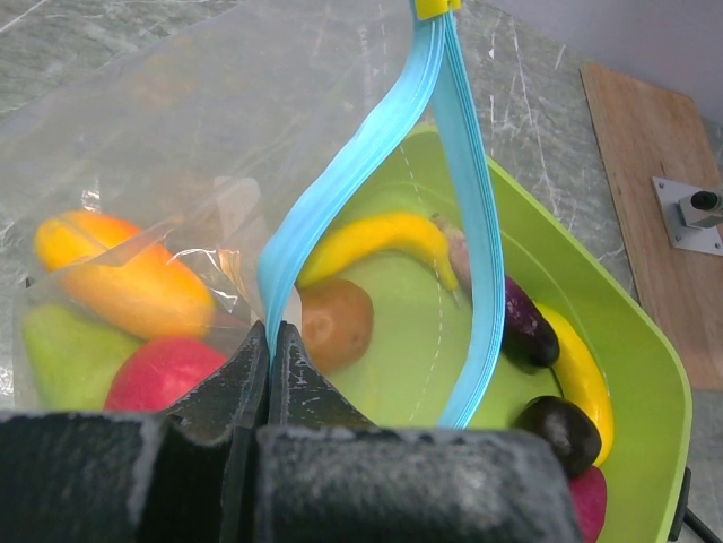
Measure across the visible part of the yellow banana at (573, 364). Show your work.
True size ≈ 13.2 cm
Opposite edges: (552, 310), (609, 452)
Size in pixels = √((609 - 552)² + (452 - 310)²) = 153 px
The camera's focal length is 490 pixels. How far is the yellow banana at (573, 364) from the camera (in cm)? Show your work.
Depth = focal length · true size / size in pixels = 490 · 13.2 / 153 = 42.3 cm
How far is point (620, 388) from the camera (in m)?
0.458
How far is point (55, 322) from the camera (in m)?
0.300
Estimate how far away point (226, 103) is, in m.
0.442
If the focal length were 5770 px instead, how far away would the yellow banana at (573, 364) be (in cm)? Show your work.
Depth = focal length · true size / size in pixels = 5770 · 13.2 / 153 = 497.8 cm
